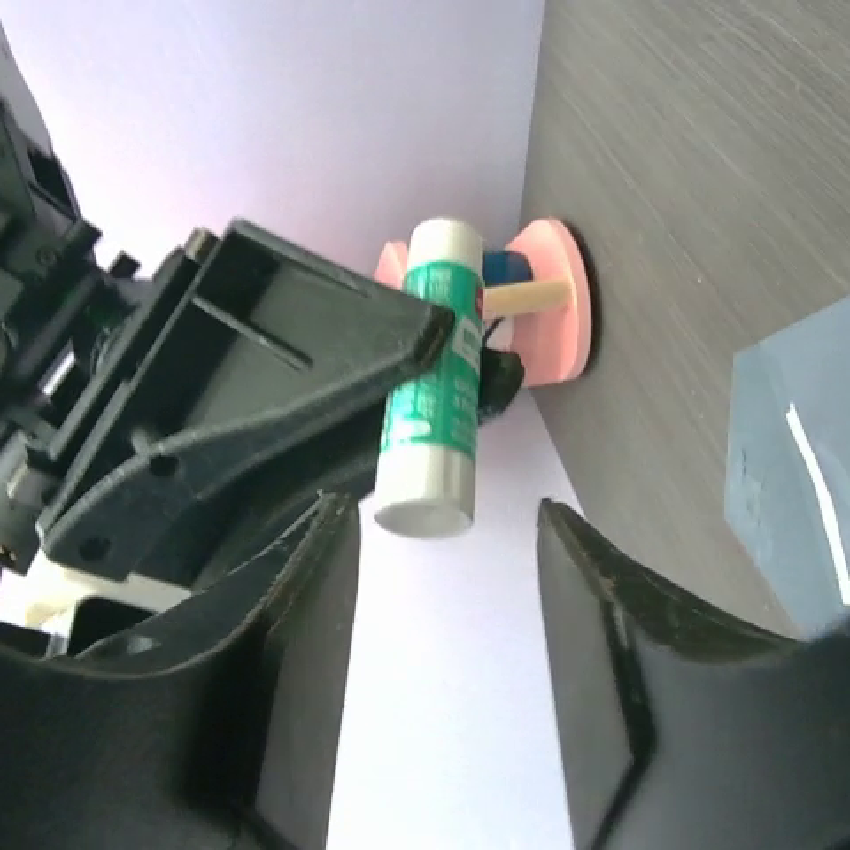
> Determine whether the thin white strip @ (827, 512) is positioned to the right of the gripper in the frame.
Yes
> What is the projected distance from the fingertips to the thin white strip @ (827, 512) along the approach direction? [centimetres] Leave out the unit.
14.5
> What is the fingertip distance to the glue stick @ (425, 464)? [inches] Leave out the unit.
0.9
